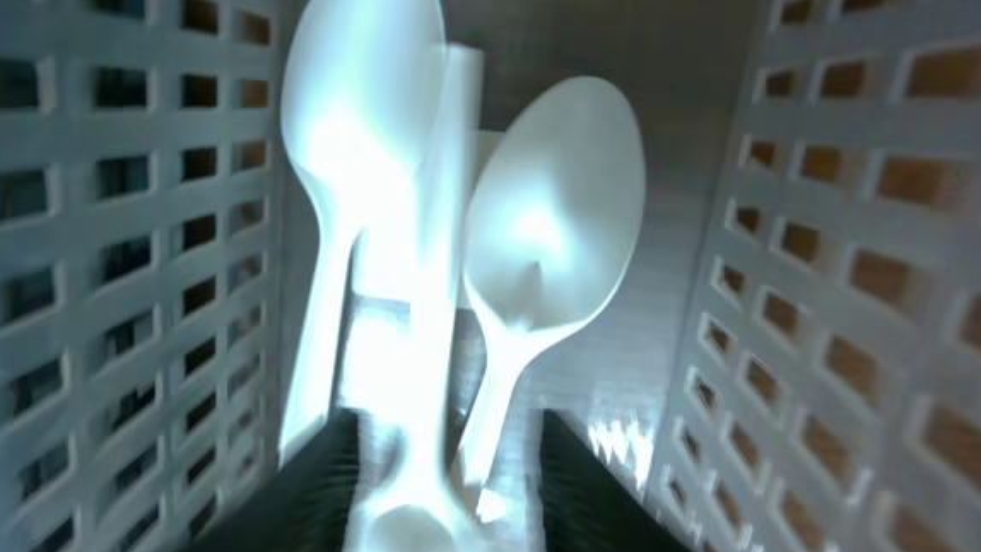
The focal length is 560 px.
To get the spoon at column 559, row 193 straight ahead of the gripper, up or down in its camera view? Format: JSON
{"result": "up"}

Which way is the spoon at column 559, row 193 from the fingertips, left or right, and how far (mm)? Format: JSON Count right as positive.
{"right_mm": 26}

Estimate the camera's range to the spoon at column 559, row 193. I need it in mm. Format: JSON
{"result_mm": 128}

